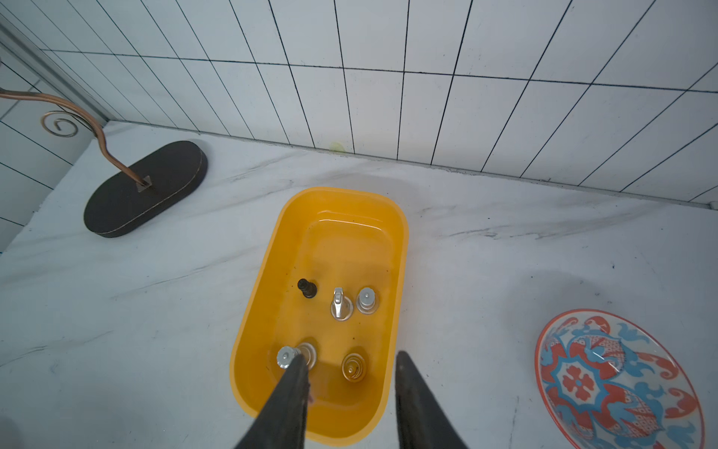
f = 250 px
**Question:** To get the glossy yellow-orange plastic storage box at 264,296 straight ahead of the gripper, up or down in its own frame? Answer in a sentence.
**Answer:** In the tool frame, the vertical direction toward the glossy yellow-orange plastic storage box at 264,296 is down.

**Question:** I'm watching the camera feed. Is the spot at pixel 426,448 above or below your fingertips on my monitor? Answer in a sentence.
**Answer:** The spot at pixel 426,448 appears below the fingertips in the camera image.

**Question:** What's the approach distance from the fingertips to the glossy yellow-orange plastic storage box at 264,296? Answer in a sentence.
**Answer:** The fingertips would draw level with the glossy yellow-orange plastic storage box at 264,296 after a forward move of 17.2 centimeters.

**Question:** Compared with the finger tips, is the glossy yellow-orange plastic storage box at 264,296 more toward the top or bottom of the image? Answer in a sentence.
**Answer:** The glossy yellow-orange plastic storage box at 264,296 is nearer the top of the image than the finger tips.

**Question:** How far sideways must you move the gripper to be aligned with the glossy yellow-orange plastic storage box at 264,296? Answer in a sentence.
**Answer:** Relative to the jaws, the side-to-side position of the glossy yellow-orange plastic storage box at 264,296 is 10.4 centimeters to the left.

